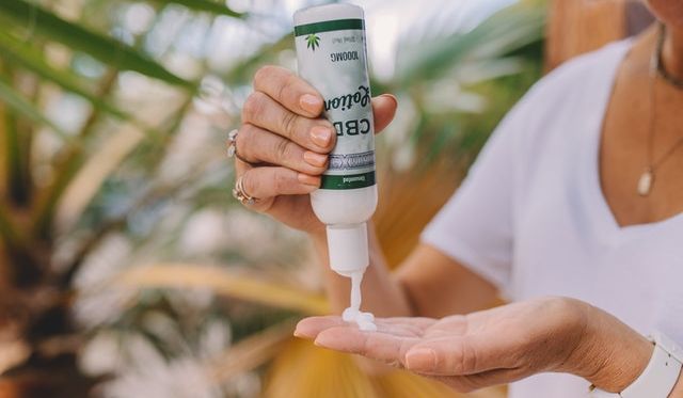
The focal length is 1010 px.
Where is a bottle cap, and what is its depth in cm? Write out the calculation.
Pixel: (348, 249)
Edge pixels: (346, 225), (350, 276)
Apparent size = √((350 - 346)² + (276 - 225)²) = 51 px
True size ≈ 3.1 cm
Depth = focal length · true size / apparent size = 1010 · 3.1 / 51 = 61.4 cm
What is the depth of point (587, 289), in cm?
68.1
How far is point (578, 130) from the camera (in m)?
0.738
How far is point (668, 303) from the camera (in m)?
0.616
